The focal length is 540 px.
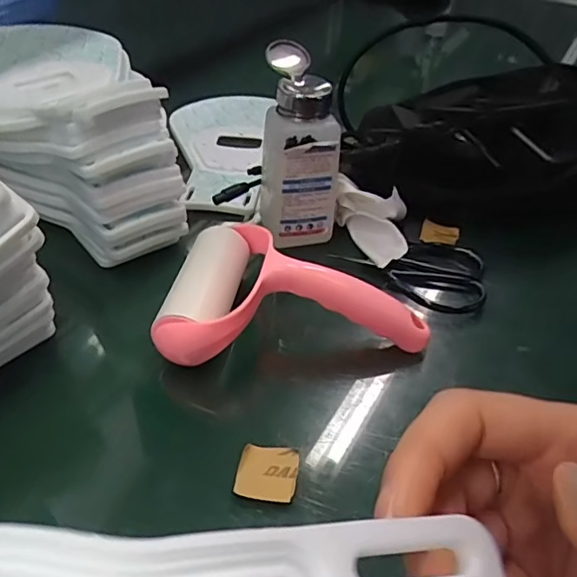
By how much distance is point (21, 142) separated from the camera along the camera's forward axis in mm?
396

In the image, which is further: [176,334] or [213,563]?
[176,334]

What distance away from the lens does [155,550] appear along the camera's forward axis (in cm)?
9.0

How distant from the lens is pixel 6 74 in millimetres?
449

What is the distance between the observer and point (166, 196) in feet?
1.32

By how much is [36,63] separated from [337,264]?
0.32 m

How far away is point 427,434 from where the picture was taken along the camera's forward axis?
5.08 inches

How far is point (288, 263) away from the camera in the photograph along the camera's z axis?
349 millimetres

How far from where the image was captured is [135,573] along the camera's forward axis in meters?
0.09

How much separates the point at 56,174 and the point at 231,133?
0.24 metres

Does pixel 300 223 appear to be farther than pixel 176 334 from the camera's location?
Yes

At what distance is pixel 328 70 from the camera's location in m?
1.42

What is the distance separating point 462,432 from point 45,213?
0.42 metres

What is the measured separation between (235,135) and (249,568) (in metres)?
0.55

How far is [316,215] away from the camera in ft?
1.42

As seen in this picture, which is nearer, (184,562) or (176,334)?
(184,562)

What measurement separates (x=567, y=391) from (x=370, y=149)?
9.39 inches

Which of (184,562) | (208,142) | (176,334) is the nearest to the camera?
(184,562)

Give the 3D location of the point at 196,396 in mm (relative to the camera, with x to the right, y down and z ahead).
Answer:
(-64, 75, 368)

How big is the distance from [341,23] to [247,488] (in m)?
1.17

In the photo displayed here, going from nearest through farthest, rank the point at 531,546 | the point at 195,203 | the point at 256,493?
the point at 531,546, the point at 256,493, the point at 195,203

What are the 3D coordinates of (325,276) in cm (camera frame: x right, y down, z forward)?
(2.4, -0.8, 35.1)

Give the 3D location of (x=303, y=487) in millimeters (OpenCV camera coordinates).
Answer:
(8, 107, 289)
